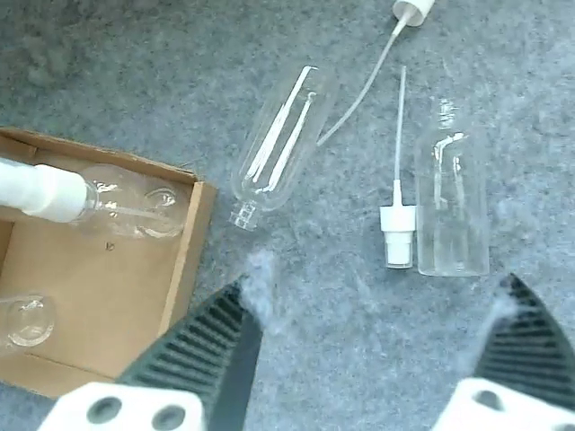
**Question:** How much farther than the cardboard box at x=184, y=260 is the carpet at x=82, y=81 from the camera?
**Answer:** Something like 0.056 meters.

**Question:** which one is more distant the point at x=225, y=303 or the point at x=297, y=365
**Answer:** I'd go with the point at x=297, y=365.

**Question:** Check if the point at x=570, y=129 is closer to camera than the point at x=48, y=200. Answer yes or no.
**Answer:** no

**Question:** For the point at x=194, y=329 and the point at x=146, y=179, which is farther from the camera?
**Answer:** The point at x=146, y=179 is the more distant one.

